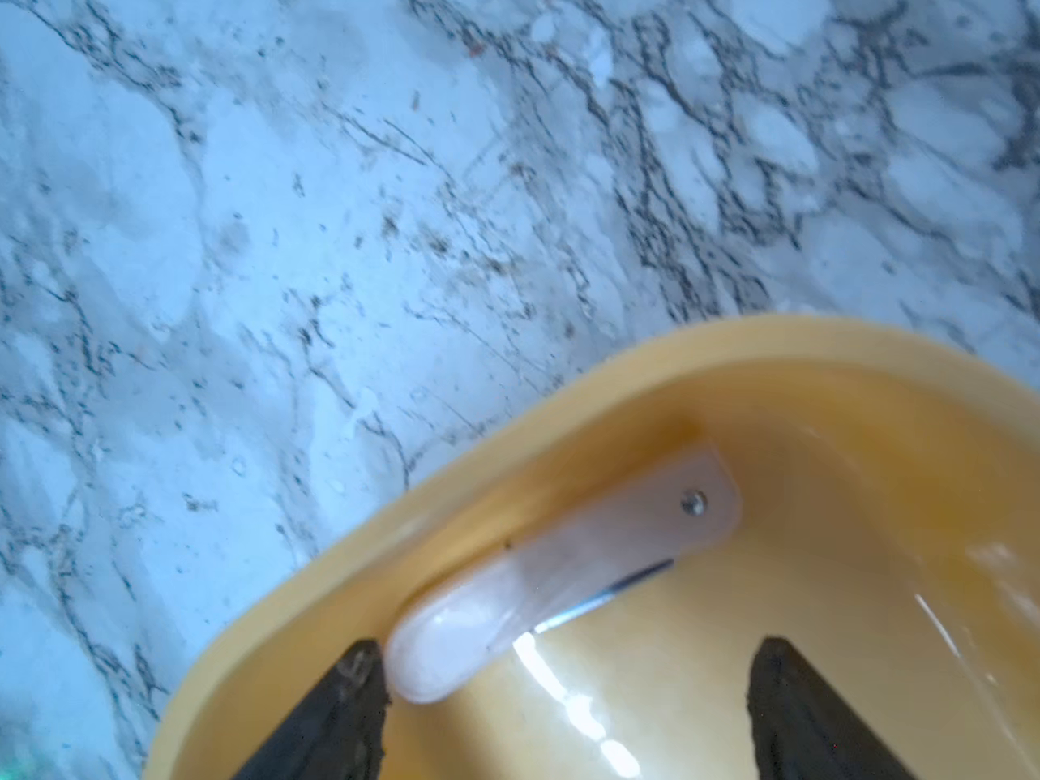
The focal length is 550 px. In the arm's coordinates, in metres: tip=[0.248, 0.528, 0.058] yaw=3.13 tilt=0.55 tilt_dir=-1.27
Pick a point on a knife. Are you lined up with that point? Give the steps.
Knife: pixel (582, 563)
Where the gripper would land: (585, 600)
Gap right in the image ≈ -0.001 m
Gap up in the image ≈ 0.008 m
Image right, in the arm's axes = (cos(yaw), sin(yaw)) = (cos(3.13), sin(3.13)) = (-1.000, 0.012)
Image up, in the arm's axes = (-sin(yaw), cos(yaw)) = (-0.012, -1.000)
Move = gap right × image right + gap up × image up = -0.001 × (-1.000, 0.012) + 0.008 × (-0.012, -1.000) = (0.001, -0.008) m
Goal = tip + move = (0.248, 0.528) + (0.001, -0.008) = (0.249, 0.520) m
Length of the move = √(0.001² + (-0.008)²) = 0.008 m
Lined up (within 0.02 m)? 0.008 < 0.02, so yes
